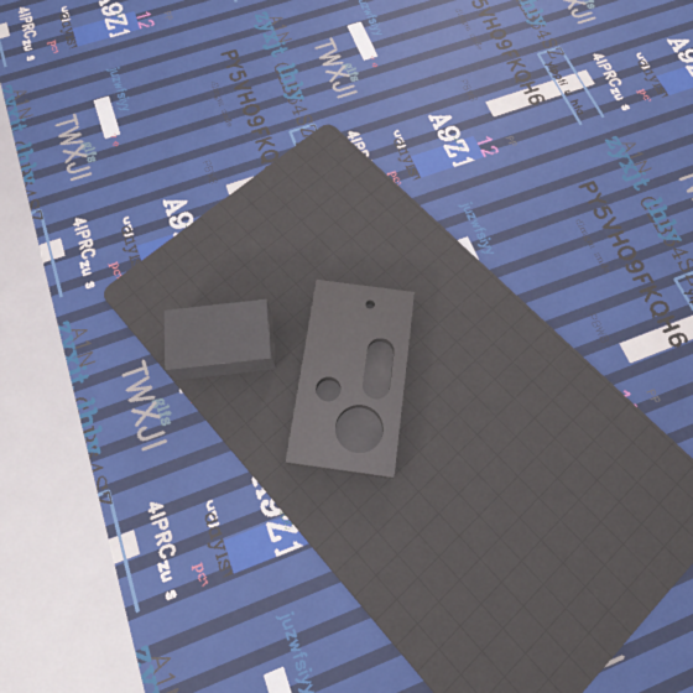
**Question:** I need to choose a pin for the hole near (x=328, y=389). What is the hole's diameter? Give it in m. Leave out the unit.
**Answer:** 0.023

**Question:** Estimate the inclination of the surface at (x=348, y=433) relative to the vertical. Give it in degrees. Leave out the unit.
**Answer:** 90

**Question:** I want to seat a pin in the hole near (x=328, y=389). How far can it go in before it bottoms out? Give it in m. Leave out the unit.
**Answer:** 0.014

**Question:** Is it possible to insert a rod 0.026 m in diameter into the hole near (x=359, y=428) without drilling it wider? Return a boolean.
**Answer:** true

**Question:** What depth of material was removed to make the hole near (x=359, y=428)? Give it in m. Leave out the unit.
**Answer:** 0.014

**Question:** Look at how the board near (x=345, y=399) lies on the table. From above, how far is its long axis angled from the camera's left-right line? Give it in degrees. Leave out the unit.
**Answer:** 82

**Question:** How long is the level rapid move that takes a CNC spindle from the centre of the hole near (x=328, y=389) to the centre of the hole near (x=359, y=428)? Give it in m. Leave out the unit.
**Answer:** 0.045

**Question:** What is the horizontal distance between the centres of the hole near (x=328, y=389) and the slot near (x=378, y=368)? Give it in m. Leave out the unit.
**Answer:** 0.049

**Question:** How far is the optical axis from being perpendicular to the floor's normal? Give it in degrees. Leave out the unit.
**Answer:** 73

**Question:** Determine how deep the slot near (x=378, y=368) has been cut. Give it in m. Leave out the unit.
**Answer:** 0.011

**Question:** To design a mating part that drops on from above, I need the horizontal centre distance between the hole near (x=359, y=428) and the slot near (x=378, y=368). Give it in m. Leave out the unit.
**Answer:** 0.058

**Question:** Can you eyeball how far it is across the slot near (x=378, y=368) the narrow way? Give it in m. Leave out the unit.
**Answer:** 0.025

